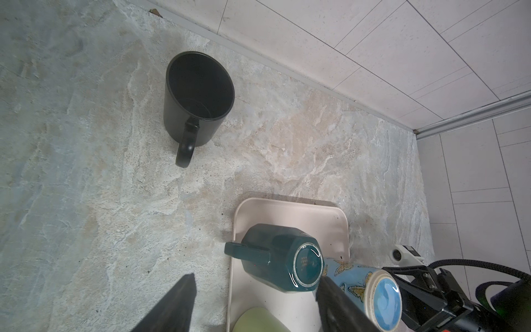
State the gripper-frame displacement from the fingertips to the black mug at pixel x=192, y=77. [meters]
Left: 0.084 m; up: 0.087 m; forward: 0.221 m.
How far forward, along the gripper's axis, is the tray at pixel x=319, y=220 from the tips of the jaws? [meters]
0.249 m.
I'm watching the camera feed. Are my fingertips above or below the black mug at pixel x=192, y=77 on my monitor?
Below.
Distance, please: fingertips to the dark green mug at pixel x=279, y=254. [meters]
0.138 m.
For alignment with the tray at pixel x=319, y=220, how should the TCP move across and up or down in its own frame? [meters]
Right: 0.138 m; down: 0.167 m.
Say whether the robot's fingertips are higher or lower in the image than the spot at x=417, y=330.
Higher.
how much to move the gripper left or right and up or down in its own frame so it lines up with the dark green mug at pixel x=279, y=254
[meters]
Right: 0.029 m; down: 0.091 m.
